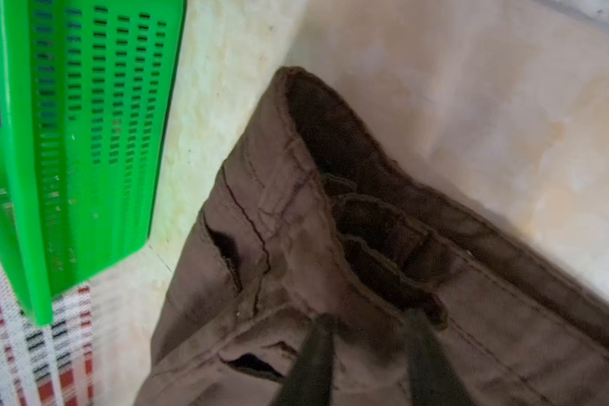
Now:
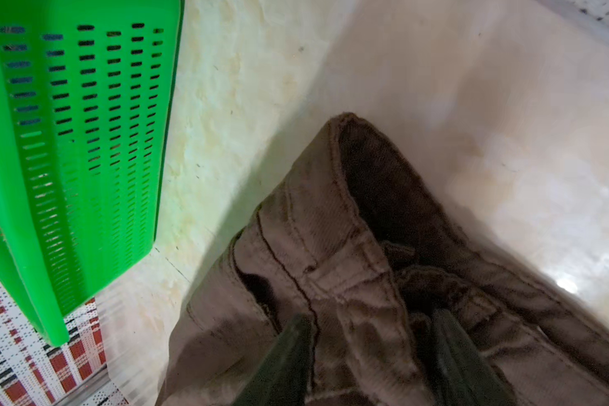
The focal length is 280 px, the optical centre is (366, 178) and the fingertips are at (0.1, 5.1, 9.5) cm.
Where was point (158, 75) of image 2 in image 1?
[160, 64]
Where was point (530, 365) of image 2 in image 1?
[462, 289]
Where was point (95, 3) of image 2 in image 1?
out of view
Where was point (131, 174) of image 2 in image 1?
[130, 155]
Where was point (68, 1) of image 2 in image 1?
out of view
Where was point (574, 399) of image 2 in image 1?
[503, 318]
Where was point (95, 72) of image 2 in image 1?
[105, 50]
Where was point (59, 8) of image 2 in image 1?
out of view
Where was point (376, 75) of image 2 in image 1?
[325, 39]
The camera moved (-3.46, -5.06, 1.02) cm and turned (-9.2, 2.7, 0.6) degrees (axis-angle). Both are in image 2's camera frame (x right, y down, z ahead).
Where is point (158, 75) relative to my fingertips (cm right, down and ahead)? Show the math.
In image 1: (160, 64)
Lens distortion: small
Corrected for the turn = (160, 64) rotated by (9.2, -2.7, -0.6) degrees = (118, 4)
Shift in y = 4 - 75 = -71 px
Pixels from centre = 4 - 178 = -174 px
Depth = (focal length · move down - pixels from centre · move ahead) / shift = (280 · (-5.06) - (-174) · 1.02) / (-71) = (-1416.8 - (-177.48)) / (-71) = -1239.32 / (-71) = 17.5 cm
Right of the camera ≈ -13.1 cm
Down from the camera ≈ -6.0 cm
Offset = (right, down, depth) - fingertips = (-13.1, -6.0, 17.5) - (0.1, 5.1, 9.5) = (-13.2, -11.1, 8.0) cm
Is that point where the fingertips would close? no
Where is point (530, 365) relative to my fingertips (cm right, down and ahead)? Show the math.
In image 1: (462, 289)
Lens distortion: small
Corrected for the turn = (462, 289) rotated by (9.2, -2.7, -0.6) degrees = (444, 238)
Shift in y = 238 - 365 = -127 px
Pixels from centre = 238 - 178 = 60 px
Depth = (focal length · move down - pixels from centre · move ahead) / shift = (280 · (-5.06) - 60 · 1.02) / (-127) = (-1416.8 - 61.2) / (-127) = -1478 / (-127) = 11.6 cm
Right of the camera ≈ 6.8 cm
Down from the camera ≈ 7.2 cm
Offset = (right, down, depth) - fingertips = (6.8, 7.2, 11.6) - (0.1, 5.1, 9.5) = (6.7, 2.1, 2.1) cm
Is that point where the fingertips would close? no
